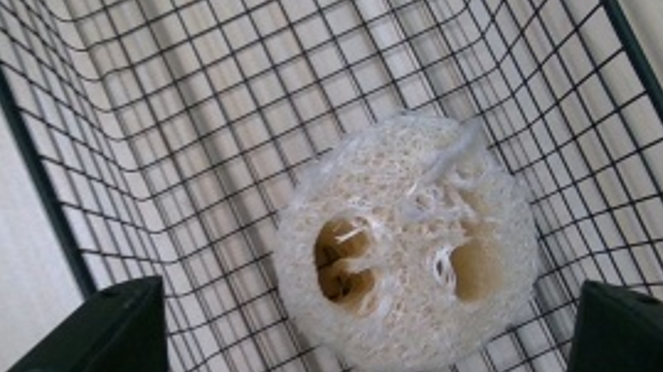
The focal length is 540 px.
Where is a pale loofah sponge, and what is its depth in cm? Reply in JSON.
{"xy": [405, 259], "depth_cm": 12.6}
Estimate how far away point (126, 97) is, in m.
0.211
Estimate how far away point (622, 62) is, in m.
0.205
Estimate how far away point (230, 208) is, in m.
0.206
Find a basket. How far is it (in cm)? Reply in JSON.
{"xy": [183, 80], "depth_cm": 21.0}
